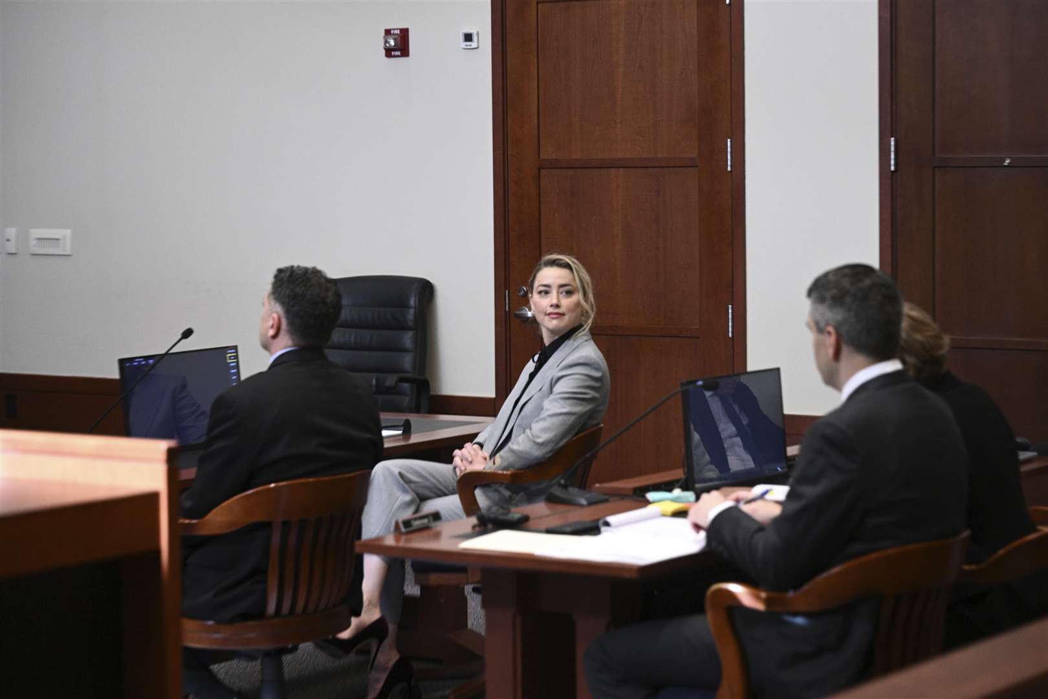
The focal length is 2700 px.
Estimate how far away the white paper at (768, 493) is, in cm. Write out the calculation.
Opposite edges: (750, 490), (788, 493)
True size across the line of sight ≈ 8.0 cm
Apparent size = √((788 - 750)² + (493 - 490)²) = 38 px
Distance from the camera = focal length × true size / apparent size = 2700 × 8.0 / 38 = 568.4 cm
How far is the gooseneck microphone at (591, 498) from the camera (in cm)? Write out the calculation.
Opposite edges: (563, 503), (714, 379)
True size across the line of sight ≈ 43.6 cm
Apparent size = √((714 - 563)² + (503 - 379)²) = 195 px
Distance from the camera = focal length × true size / apparent size = 2700 × 43.6 / 195 = 603.7 cm
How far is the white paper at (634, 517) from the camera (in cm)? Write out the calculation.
Opposite edges: (601, 524), (660, 510)
True size across the line of sight ≈ 12.4 cm
Apparent size = √((660 - 601)² + (524 - 510)²) = 61 px
Distance from the camera = focal length × true size / apparent size = 2700 × 12.4 / 61 = 548.9 cm
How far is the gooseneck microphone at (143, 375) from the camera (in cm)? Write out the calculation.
Opposite edges: (87, 430), (192, 328)
True size across the line of sight ≈ 40.1 cm
Apparent size = √((192 - 87)² + (430 - 328)²) = 146 px
Distance from the camera = focal length × true size / apparent size = 2700 × 40.1 / 146 = 741.6 cm
